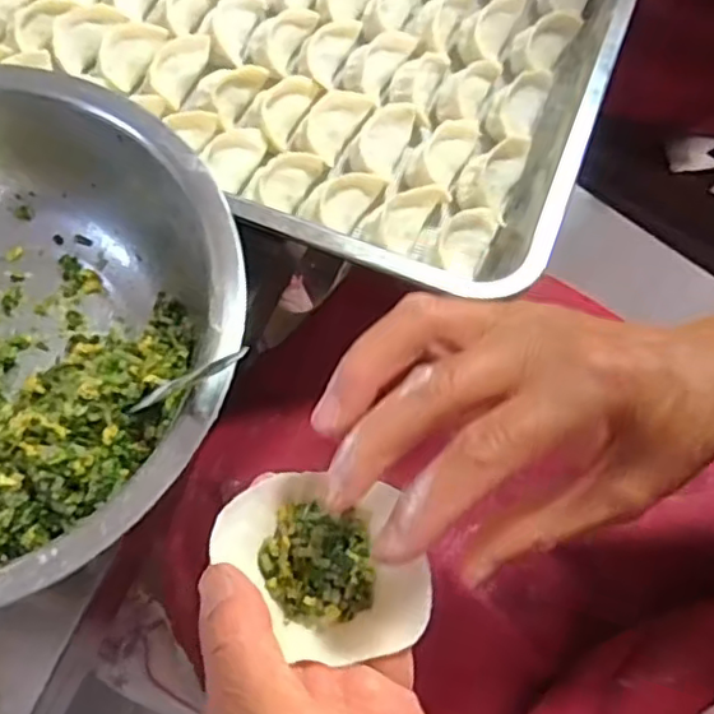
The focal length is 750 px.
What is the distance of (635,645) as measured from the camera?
1.262 feet

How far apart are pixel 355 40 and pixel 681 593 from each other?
15.16 inches

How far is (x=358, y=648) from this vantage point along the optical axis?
248 millimetres

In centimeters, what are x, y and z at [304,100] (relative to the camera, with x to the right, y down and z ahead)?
(-3.7, -16.6, 49.0)

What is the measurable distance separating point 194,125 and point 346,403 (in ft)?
0.938

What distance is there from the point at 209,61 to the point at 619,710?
44.0cm

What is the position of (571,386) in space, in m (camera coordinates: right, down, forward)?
(0.060, 0.009, 0.229)

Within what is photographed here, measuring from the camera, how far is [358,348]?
247 millimetres

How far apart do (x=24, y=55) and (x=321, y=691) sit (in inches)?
16.84

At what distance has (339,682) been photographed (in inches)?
9.56

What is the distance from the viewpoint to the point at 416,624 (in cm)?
24.8

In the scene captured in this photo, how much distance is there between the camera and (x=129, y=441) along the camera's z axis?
34.9 centimetres

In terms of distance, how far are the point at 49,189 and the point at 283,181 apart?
0.138 meters

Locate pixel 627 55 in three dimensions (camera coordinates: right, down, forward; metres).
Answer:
(0.208, -0.238, 0.635)

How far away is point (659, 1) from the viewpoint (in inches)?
24.23

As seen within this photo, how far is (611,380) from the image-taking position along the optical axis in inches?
9.11

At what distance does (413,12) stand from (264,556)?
42.7 cm

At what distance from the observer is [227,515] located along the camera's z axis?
253 millimetres
